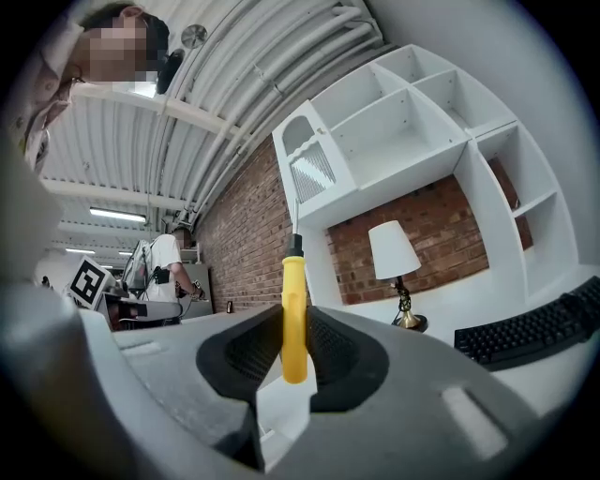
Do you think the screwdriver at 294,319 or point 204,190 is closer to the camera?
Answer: screwdriver at 294,319
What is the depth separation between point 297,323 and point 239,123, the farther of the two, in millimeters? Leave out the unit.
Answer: 1315
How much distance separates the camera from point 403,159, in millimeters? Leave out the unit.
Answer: 523
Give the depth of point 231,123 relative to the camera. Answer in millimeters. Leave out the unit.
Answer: 1083
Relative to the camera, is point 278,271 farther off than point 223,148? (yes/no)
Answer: no
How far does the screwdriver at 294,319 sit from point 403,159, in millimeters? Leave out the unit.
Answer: 783
